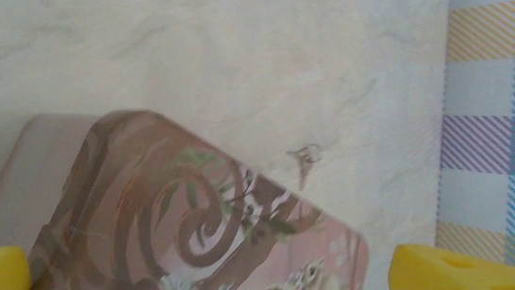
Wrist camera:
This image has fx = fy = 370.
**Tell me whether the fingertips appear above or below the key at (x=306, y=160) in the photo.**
below

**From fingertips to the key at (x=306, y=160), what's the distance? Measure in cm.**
24.1 centimetres

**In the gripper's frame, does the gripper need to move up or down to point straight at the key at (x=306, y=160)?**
down

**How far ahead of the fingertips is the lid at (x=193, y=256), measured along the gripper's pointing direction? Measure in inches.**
0.9 inches

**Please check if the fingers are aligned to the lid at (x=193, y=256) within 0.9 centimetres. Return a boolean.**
false

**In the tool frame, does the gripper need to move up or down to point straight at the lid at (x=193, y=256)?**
down

